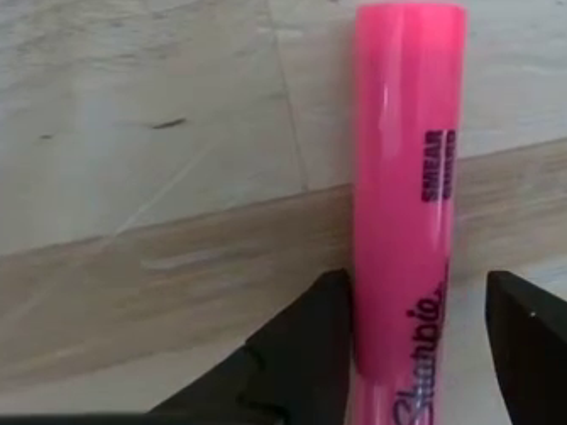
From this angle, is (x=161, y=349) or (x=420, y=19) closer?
(x=420, y=19)

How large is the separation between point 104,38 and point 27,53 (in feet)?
0.038

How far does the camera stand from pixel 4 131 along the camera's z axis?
0.092 metres

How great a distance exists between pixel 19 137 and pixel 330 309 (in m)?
0.056

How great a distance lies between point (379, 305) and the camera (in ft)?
0.297

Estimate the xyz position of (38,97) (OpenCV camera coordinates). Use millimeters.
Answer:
(-38, -18, 91)

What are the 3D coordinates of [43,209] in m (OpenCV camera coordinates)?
(-0.039, -0.001, 0.095)

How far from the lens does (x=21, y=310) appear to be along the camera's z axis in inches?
3.95

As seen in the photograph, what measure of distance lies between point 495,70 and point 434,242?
3.3 centimetres

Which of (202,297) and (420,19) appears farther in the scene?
(202,297)

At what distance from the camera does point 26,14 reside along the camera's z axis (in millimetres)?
88

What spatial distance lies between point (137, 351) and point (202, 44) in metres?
0.055

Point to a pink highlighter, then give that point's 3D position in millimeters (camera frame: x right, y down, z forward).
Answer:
(410, 139), at (20, -11, 83)

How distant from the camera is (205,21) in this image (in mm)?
89

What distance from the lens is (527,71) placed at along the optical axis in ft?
0.301

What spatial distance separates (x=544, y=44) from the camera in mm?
90

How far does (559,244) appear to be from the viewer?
10.0cm
